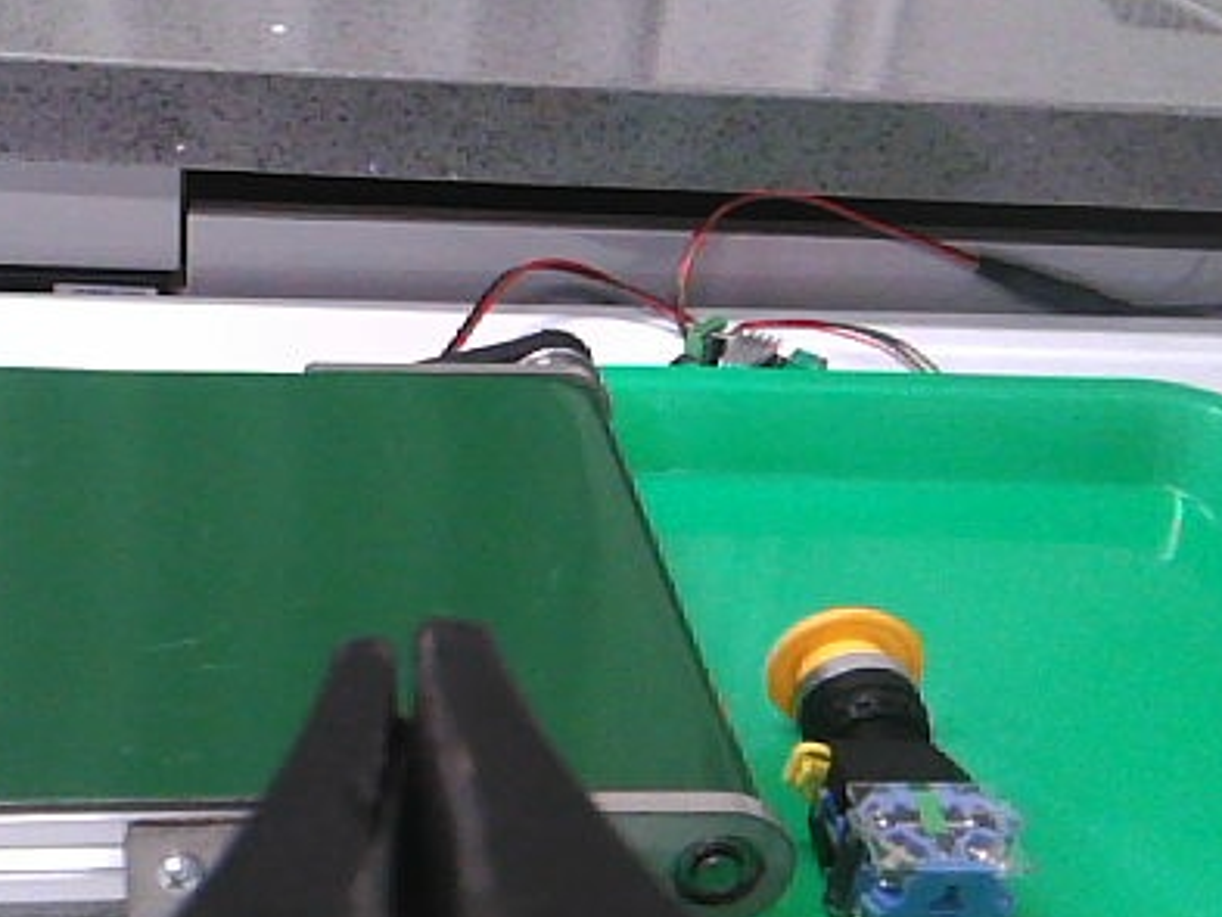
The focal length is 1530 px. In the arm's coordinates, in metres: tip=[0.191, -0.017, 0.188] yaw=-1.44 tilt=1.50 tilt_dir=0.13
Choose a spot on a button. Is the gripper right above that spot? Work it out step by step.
Button: pixel (887, 791)
Going straight down, the gripper lands: below the picture
Gap right in the picture ≈ 0.100 m
Gap up in the picture ≈ 0.163 m
Picture right, in the arm's axes = (cos(yaw), sin(yaw)) = (cos(-1.44), sin(-1.44)) = (0.130, -0.991)
Picture up, in the arm's axes = (-sin(yaw), cos(yaw)) = (0.991, 0.130)
Move = gap right * picture right + gap up * picture up = 0.100 * (0.130, -0.991) + 0.163 * (0.991, 0.130) = (0.175, -0.078) m
Goal = tip + move = (0.191, -0.017) + (0.175, -0.078) = (0.366, -0.095) m
Length of the move = sqrt(0.175^2 + (-0.078)^2) = 0.192 m
Lined up (within 0.02 m)? 0.192 >= 0.02, so no
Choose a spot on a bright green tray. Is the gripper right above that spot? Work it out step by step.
Bright green tray: pixel (1155, 651)
Going straight down, the gripper lands: below the picture
Gap right in the picture ≈ 0.204 m
Gap up in the picture ≈ 0.257 m
Picture right, in the arm's axes = (cos(yaw), sin(yaw)) = (cos(-1.44), sin(-1.44)) = (0.130, -0.991)
Picture up, in the arm's axes = (-sin(yaw), cos(yaw)) = (0.991, 0.130)
Move = gap right * picture right + gap up * picture up = 0.204 * (0.130, -0.991) + 0.257 * (0.991, 0.130) = (0.281, -0.169) m
Goal = tip + move = (0.191, -0.017) + (0.281, -0.169) = (0.472, -0.186) m
Length of the move = sqrt(0.281^2 + (-0.169)^2) = 0.328 m
Lined up (within 0.02 m)? 0.328 >= 0.02, so no
